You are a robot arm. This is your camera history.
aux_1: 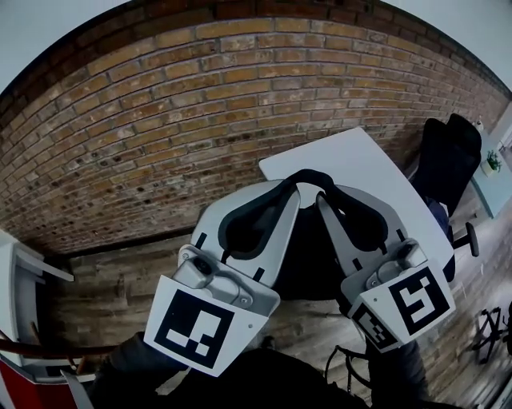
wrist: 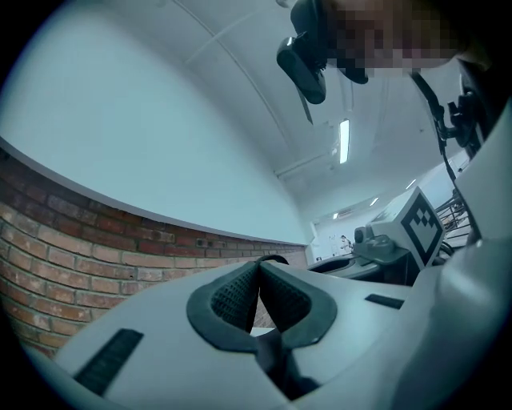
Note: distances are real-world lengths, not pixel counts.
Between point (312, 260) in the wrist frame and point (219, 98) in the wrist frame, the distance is 4.008 m.
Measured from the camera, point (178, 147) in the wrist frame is 0.548 m away.
